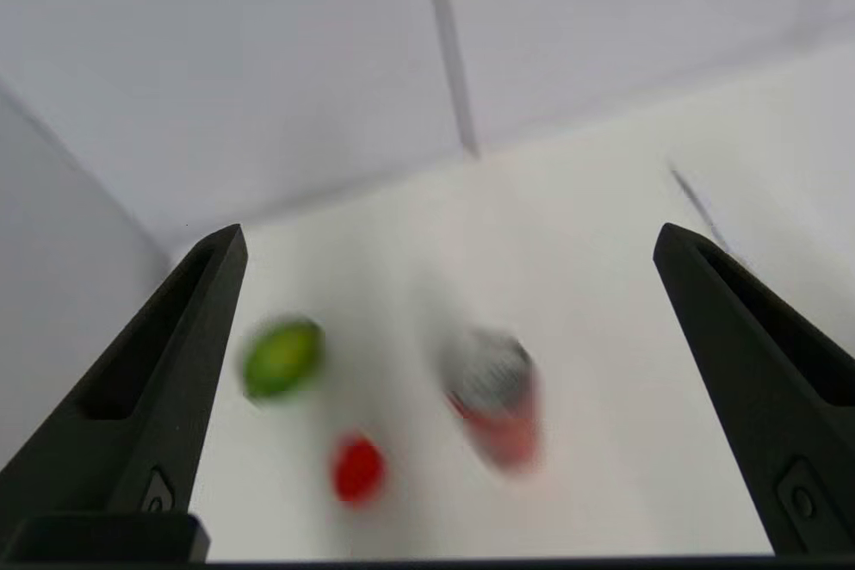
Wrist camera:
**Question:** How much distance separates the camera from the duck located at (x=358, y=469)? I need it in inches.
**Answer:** 18.5

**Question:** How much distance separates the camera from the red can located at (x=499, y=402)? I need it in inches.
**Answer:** 13.8

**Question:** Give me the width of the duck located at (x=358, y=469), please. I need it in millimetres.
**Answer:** 45

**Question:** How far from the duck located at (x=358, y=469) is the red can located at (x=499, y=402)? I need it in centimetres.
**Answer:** 17.9

